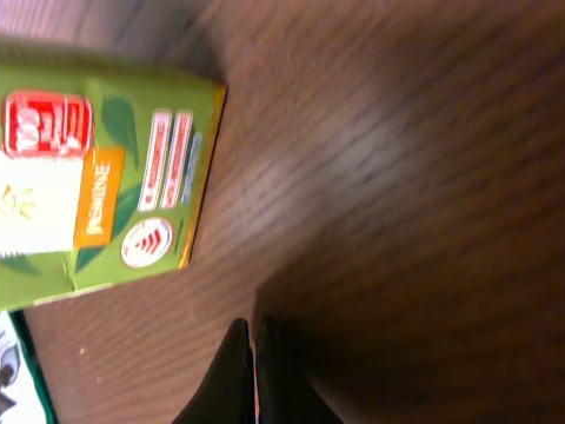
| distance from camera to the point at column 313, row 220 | 8.5 cm |
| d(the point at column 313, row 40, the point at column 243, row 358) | 6.5 cm |
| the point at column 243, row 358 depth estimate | 7.2 cm |
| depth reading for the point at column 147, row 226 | 9.5 cm |
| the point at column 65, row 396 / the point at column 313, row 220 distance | 20.1 cm |
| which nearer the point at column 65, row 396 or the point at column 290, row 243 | the point at column 290, row 243 |
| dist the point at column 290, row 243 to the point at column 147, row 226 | 3.7 cm |
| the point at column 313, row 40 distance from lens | 8.0 cm |
